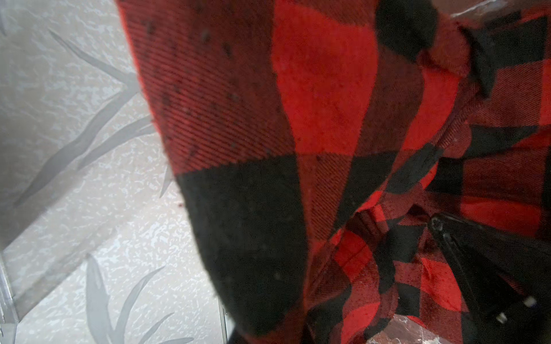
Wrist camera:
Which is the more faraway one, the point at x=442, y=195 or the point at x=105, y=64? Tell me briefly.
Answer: That's the point at x=105, y=64.
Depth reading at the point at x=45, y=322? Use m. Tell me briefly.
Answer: About 0.331 metres.
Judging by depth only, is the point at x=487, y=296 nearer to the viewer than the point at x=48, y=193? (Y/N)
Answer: Y.
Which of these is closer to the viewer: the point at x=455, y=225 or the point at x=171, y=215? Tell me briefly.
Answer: The point at x=455, y=225 is nearer.
